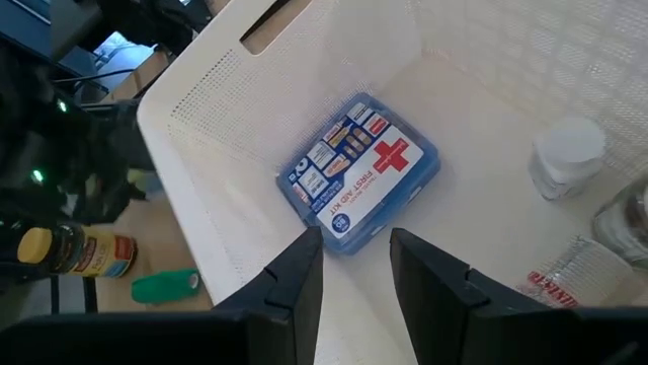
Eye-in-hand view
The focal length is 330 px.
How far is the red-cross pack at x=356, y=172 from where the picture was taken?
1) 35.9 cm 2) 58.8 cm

1) 35.9 cm

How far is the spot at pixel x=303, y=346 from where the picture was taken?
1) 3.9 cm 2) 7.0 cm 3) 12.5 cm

2) 7.0 cm

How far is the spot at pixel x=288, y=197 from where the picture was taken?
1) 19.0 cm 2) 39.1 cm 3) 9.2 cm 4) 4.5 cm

2) 39.1 cm

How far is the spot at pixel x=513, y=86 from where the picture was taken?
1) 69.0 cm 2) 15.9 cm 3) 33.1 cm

3) 33.1 cm

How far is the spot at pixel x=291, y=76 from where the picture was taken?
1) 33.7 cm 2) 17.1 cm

1) 33.7 cm

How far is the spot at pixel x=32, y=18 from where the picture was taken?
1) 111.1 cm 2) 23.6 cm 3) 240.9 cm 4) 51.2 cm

3) 240.9 cm

